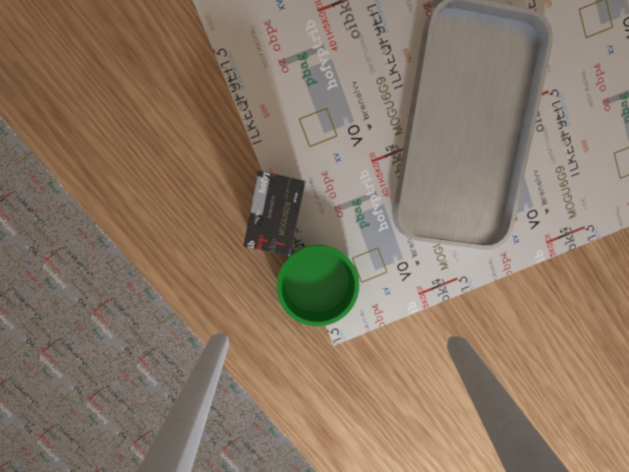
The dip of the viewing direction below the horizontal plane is 82 degrees.
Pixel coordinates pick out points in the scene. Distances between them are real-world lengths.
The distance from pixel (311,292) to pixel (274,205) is 11.2 centimeters.
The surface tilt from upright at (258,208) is 90 degrees.
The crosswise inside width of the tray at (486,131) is 11.4 centimeters.
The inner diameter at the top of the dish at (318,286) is 7.2 centimeters.
